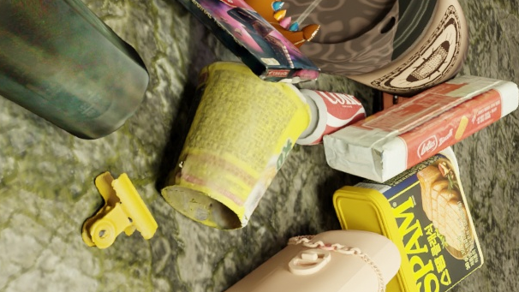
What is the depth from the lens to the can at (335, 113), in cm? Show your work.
Opposite edges: (296, 143), (362, 104)
Actual size parallel to the image plane: about 7.6 cm
Apparent size = sqrt((362 - 296)^2 + (143 - 104)^2) = 77 px
Focal length: about 790 px
Depth = focal length * actual size / apparent size = 790 * 7.6 / 77 = 78.0 cm
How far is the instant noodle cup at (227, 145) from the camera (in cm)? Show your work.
Opposite edges: (262, 79), (201, 223)
Actual size parallel to the image plane: about 12.3 cm
Apparent size = sqrt((262 - 201)^2 + (223 - 79)^2) = 156 px
Depth = focal length * actual size / apparent size = 790 * 12.3 / 156 = 62.3 cm
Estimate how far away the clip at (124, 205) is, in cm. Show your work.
Opposite edges: (104, 171), (104, 248)
Actual size parallel to the image plane: about 5.3 cm
Apparent size = 248 - 171 = 77 px
Depth = focal length * actual size / apparent size = 790 * 5.3 / 77 = 54.4 cm
